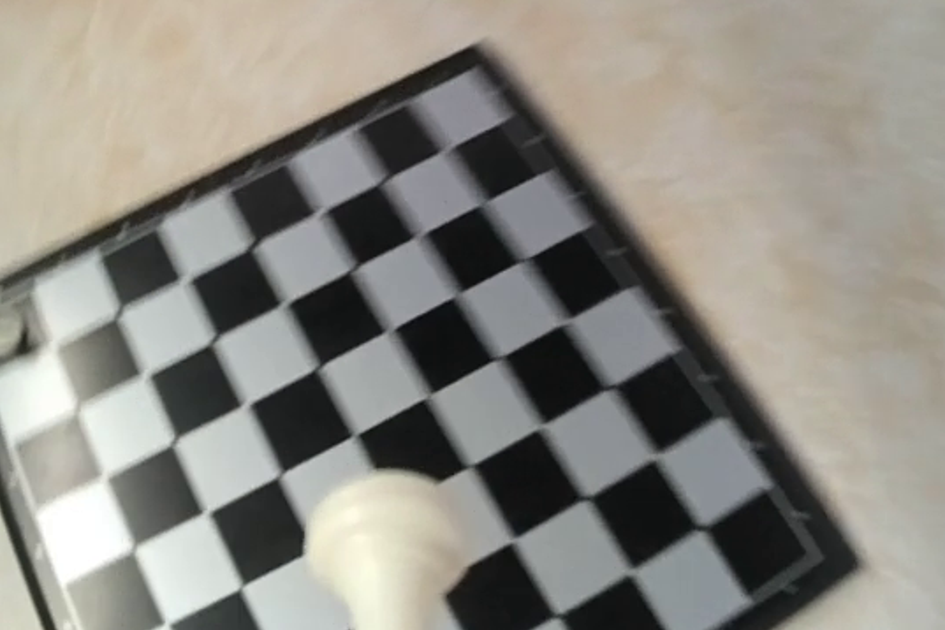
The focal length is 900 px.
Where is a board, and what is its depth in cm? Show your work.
Location: (409, 287)
Endpoints: (44, 625), (687, 310)
Size in the image = √((687 - 44)² + (625 - 310)²) = 716 px
True size ≈ 28.2 cm
Distance from the camera = focal length × true size / size in the image = 900 × 28.2 / 716 = 35.4 cm
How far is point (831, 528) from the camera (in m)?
0.311
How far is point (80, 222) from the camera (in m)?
0.412
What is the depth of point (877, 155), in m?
0.397
